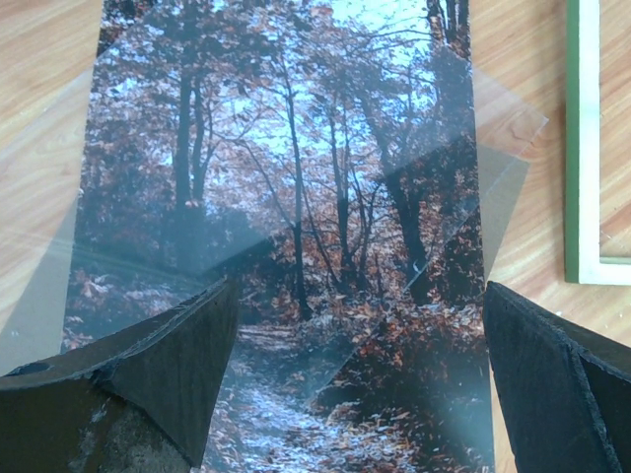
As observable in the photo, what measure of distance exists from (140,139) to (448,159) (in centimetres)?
23.3

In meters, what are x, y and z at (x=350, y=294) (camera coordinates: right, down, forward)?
(0.025, 0.040, 0.297)

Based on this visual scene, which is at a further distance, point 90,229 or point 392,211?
point 90,229

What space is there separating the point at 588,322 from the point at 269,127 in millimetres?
281

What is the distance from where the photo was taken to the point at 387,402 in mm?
277

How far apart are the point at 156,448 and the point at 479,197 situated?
26.1 centimetres

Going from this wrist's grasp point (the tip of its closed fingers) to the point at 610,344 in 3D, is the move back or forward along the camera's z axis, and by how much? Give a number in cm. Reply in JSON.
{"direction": "back", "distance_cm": 6.2}

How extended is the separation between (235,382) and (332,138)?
18.8cm

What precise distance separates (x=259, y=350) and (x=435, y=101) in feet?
0.73

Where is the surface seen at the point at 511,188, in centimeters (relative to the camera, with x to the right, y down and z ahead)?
(14.0, -3.4, 29.2)

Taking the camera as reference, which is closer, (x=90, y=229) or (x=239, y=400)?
(x=239, y=400)

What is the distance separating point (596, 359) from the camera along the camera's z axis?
77 millimetres

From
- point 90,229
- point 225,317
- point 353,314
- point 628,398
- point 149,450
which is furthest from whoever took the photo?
point 90,229

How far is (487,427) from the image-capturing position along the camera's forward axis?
0.853 feet

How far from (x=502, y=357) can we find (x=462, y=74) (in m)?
0.26

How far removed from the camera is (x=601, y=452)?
2.79 inches

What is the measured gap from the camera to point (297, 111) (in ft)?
1.08

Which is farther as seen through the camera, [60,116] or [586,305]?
[60,116]

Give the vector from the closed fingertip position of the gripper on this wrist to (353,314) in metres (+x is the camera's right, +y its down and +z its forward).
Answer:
(0.011, 0.035, 0.145)

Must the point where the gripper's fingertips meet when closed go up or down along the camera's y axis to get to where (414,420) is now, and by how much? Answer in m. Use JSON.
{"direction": "down", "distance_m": 0.101}

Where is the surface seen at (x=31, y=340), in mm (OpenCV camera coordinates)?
(-202, 75, 326)

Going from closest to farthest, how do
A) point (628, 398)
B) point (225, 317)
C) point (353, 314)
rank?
point (628, 398) < point (225, 317) < point (353, 314)

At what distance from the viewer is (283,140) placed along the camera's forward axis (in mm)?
328

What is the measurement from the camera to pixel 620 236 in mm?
302

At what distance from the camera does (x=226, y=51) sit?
0.35 metres

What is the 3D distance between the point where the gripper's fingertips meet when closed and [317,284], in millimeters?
155

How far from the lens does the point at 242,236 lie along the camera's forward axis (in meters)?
0.32
